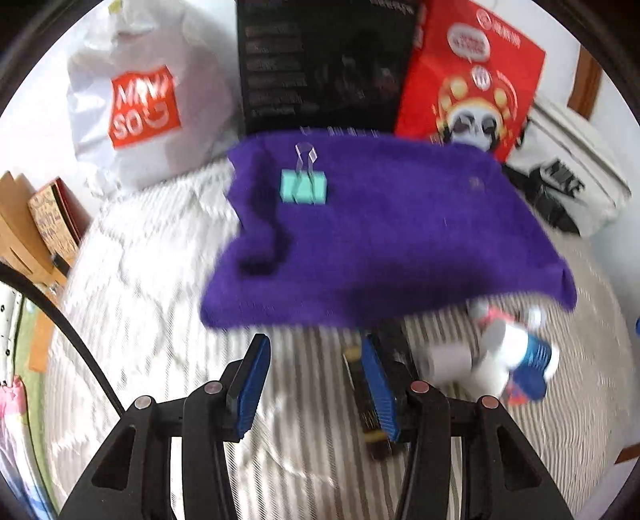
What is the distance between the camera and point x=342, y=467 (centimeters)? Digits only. 11.8
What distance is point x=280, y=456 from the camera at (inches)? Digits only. 4.8
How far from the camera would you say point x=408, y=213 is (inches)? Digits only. 9.1
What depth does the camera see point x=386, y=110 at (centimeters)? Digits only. 26.6
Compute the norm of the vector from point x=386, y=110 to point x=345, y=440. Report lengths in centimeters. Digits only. 36.4
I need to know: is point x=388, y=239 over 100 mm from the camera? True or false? true
